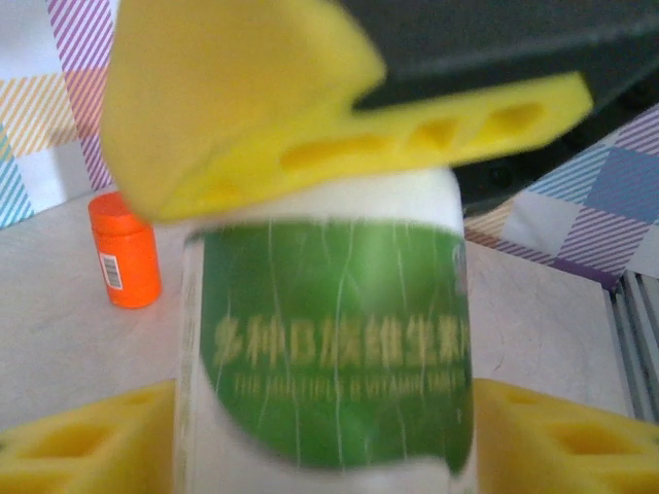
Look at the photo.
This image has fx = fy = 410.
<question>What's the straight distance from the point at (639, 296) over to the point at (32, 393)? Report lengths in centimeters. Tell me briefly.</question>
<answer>Just about 68.7 centimeters.</answer>
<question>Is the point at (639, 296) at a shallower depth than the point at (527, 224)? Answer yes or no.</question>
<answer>Yes</answer>
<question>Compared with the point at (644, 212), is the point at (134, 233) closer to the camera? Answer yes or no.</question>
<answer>Yes</answer>
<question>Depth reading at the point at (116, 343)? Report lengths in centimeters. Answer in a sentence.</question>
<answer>It's about 37.1 centimeters away.</answer>
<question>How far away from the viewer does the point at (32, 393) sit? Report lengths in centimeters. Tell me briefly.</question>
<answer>Roughly 32.0 centimeters.</answer>
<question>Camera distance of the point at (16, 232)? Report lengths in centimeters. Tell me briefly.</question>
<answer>49.3 centimeters.</answer>
